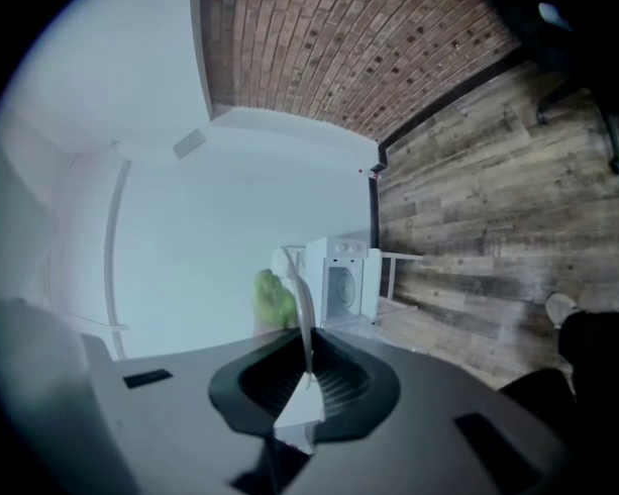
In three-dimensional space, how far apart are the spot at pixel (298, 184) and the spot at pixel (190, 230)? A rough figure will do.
771 millimetres
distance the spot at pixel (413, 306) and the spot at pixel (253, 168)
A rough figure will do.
1401 millimetres
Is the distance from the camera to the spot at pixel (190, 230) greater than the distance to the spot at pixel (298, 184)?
nope
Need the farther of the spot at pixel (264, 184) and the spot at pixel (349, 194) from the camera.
the spot at pixel (349, 194)
